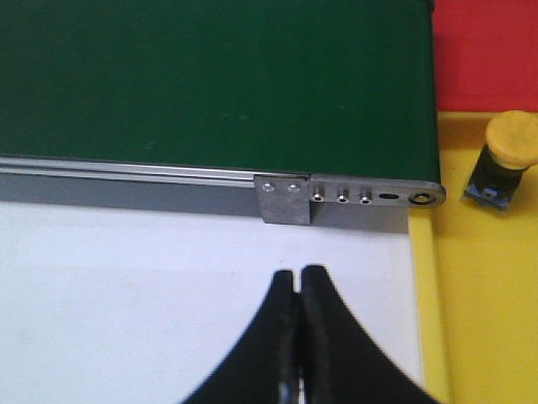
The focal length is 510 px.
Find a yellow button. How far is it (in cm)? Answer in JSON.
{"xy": [519, 140], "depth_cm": 29.9}
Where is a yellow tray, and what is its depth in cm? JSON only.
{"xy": [524, 287], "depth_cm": 33.3}
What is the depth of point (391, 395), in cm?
6.7
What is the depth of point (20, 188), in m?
0.382
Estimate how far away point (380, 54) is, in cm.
34.1
